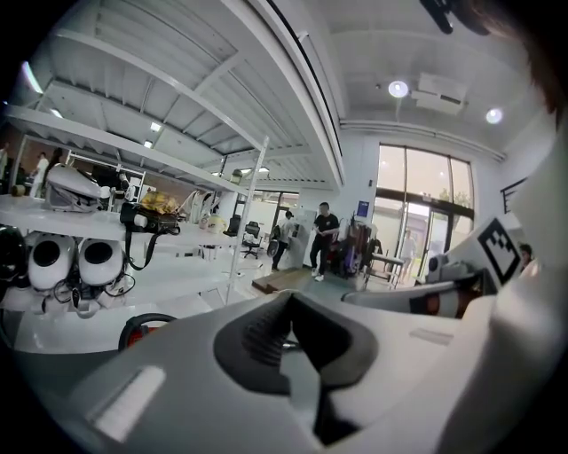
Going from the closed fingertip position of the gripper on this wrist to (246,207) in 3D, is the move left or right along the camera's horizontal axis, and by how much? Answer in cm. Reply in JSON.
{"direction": "left", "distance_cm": 35.8}

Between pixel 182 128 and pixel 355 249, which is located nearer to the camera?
pixel 182 128

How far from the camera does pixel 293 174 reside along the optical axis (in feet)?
13.964

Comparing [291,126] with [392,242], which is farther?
[392,242]

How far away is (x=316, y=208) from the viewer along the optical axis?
13.574 feet

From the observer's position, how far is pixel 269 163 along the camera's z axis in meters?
3.740

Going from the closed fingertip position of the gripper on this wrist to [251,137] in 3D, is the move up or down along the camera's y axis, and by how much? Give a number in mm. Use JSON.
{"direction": "up", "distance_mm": 792}

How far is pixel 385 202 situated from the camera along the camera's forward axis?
345.4cm

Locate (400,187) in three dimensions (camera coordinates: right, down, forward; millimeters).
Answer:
(3436, -1200, 3255)

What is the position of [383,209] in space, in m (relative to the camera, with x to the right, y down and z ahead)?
(2.868, -0.515, 3.461)

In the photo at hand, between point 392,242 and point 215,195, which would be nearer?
point 215,195

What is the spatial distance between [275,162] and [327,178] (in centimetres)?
154.6

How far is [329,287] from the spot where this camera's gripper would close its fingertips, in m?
2.664

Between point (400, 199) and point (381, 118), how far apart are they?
254.7 centimetres

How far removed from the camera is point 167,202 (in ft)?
2.044

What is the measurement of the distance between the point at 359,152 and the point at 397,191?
1.684m

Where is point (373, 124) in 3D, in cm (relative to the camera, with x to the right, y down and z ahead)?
(260.8, -311.9, 305.2)

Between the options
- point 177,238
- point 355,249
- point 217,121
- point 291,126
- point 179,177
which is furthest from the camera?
point 355,249

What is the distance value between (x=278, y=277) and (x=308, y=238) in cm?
164.2

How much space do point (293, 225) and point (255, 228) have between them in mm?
1349

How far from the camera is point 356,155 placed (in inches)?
145.86

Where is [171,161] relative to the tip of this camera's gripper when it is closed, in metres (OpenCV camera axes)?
(-0.628, -0.405, 0.434)

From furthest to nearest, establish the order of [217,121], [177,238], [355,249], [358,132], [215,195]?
1. [358,132]
2. [355,249]
3. [215,195]
4. [217,121]
5. [177,238]

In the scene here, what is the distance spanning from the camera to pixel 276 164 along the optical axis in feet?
12.209

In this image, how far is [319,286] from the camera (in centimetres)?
237.0

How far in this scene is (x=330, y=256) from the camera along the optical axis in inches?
137.32

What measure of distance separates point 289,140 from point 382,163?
3166 mm
